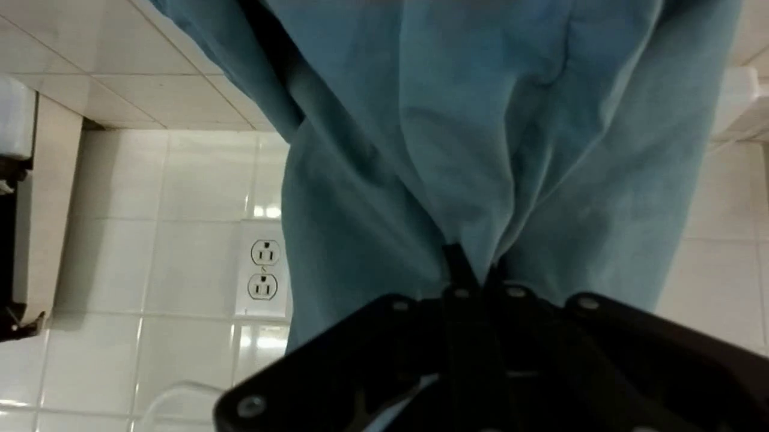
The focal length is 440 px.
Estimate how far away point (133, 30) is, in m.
0.341
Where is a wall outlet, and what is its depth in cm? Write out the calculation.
Position in the image: (262, 297)
Edge pixels: (263, 316), (267, 219)
Size in pixels = √((267 − 263)² + (316 − 219)²) = 97 px
True size ≈ 11.0 cm
Depth = focal length × true size / size in pixels = 440 × 11.0 / 97 = 49.9 cm
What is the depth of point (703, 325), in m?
0.462
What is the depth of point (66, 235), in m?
0.529
